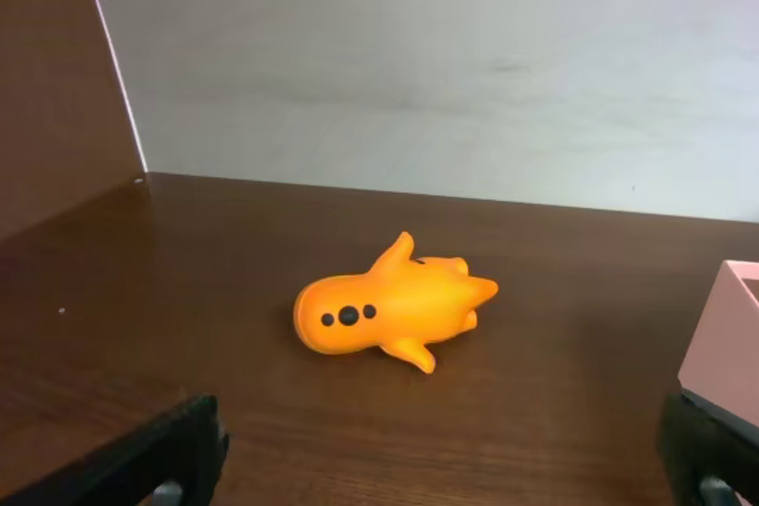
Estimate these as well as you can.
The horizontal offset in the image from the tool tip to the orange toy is 3.3cm to the left.
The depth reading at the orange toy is 32.3cm.
